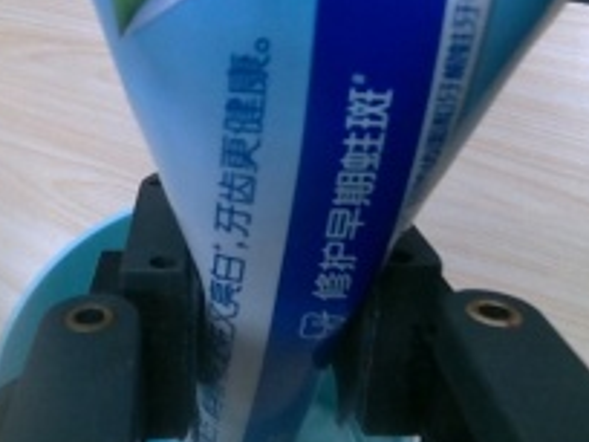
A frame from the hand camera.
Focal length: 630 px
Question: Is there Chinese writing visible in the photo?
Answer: Yes, there is Chinese writing in the photo.

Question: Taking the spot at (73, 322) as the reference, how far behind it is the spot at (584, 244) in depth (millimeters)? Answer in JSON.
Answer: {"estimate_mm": 173}

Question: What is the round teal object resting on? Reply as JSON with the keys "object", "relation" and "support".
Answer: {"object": "round teal object", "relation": "on", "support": "light wood-grain surface"}

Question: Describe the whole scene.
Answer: A blue and white tube with Chinese writing is held between the black jaws of a gripper, filling the middle of the view. Behind and below it is a round teal container. The background is a pale surface with a wood-grain pattern.

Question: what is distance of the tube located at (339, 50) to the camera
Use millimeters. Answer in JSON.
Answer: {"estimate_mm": 52}

